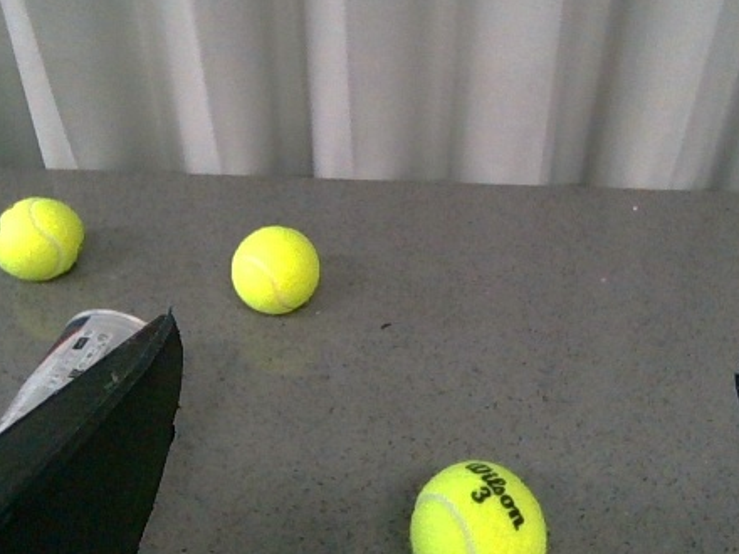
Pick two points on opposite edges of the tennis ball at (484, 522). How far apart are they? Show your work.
Actual size ≈ 6.7 cm
Edge pixels: (410, 522), (545, 522)
Size in the image = 545 - 410 = 135 px
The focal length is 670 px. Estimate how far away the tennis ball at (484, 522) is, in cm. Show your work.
Distance = focal length · actual size / size in the image = 670 · 6.7 / 135 = 33.3 cm
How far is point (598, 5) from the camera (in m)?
0.644
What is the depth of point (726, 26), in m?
0.634
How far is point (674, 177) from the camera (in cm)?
72.3
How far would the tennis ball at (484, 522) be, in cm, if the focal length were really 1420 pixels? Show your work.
Distance = focal length · actual size / size in the image = 1420 · 6.7 / 135 = 70.5 cm
